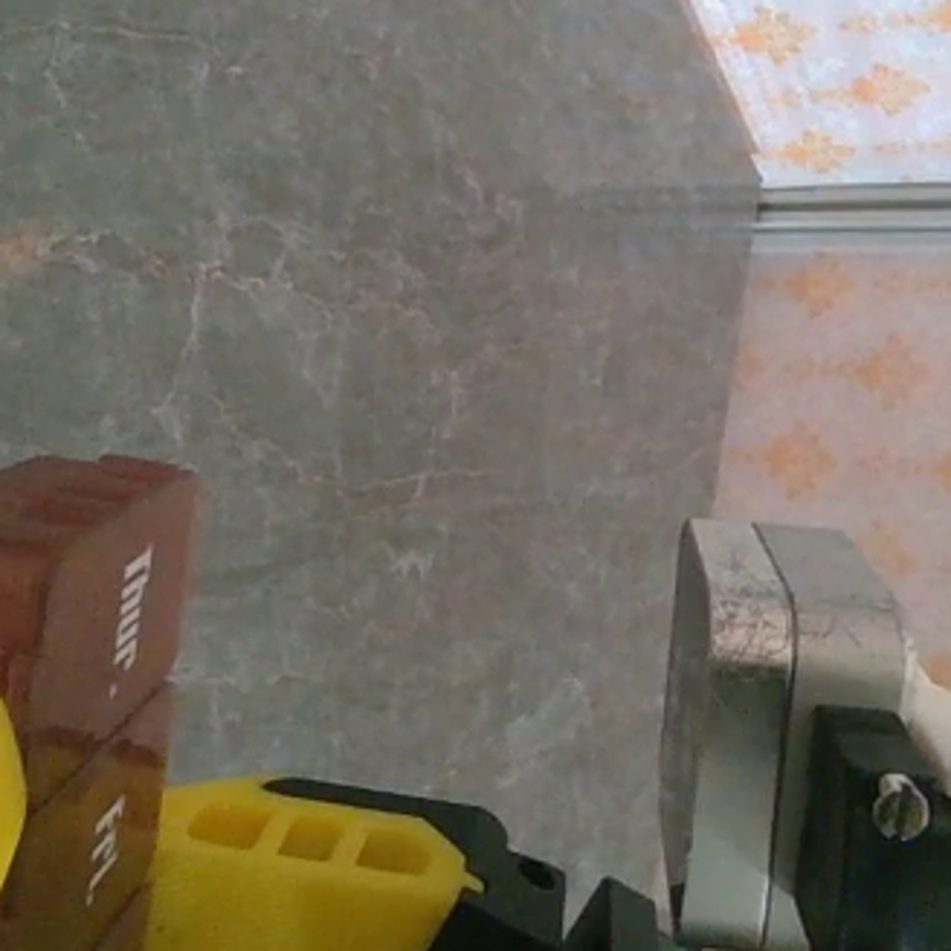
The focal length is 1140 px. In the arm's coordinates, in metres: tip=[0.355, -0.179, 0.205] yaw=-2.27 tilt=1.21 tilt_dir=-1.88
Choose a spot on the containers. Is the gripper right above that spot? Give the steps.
Containers: at (56, 598)
Spot straight below the gripper: (69, 655)
Gap right in the picture: about -0.002 m
Gap up in the picture: about 0.007 m
Picture right, in the arm's axes = (cos(yaw), sin(yaw)) = (cos(-2.27), sin(-2.27)) = (-0.644, -0.765)
Picture up, in the arm's axes = (-sin(yaw), cos(yaw)) = (0.765, -0.644)
Move = gap right * picture right + gap up * picture up = -0.002 * (-0.644, -0.765) + 0.007 * (0.765, -0.644) = (0.007, -0.003) m
New position = tip + move = (0.355, -0.179) + (0.007, -0.003) = (0.362, -0.182) m
Distance to move = sqrt(0.007^2 + (-0.003)^2) = 0.008 m
Lined up (within 0.02 m)? 0.008 < 0.02, so yes
